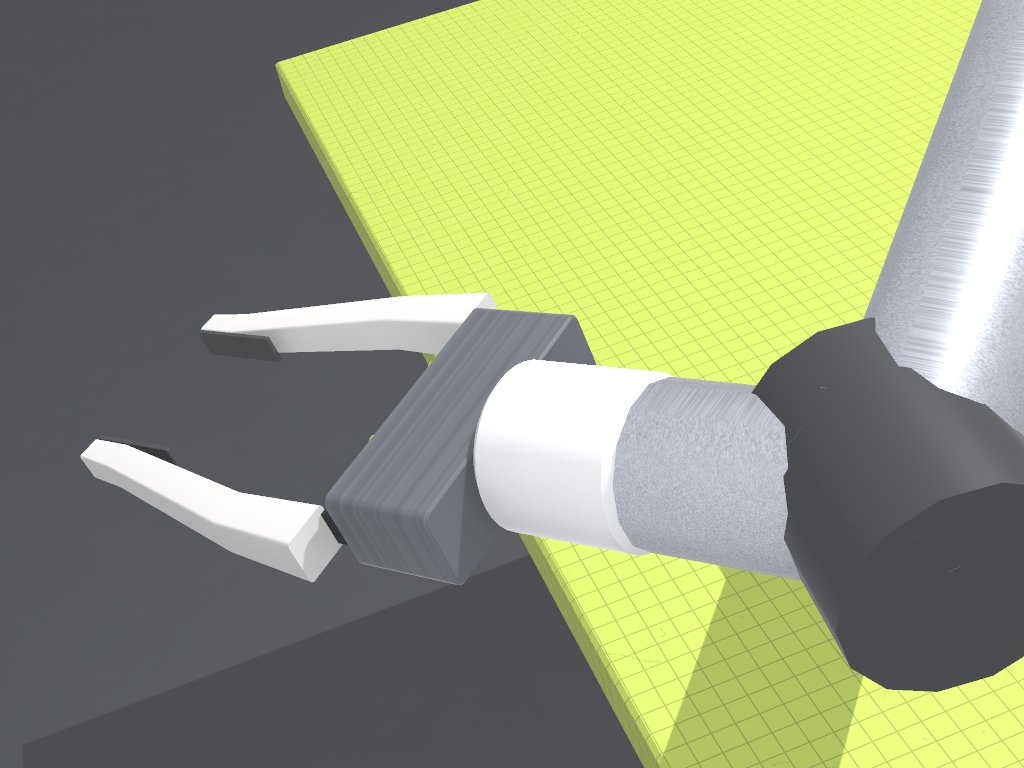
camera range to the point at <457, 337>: 17.9 in
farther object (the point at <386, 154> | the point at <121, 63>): the point at <121, 63>
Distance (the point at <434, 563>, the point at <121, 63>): 104.9 in
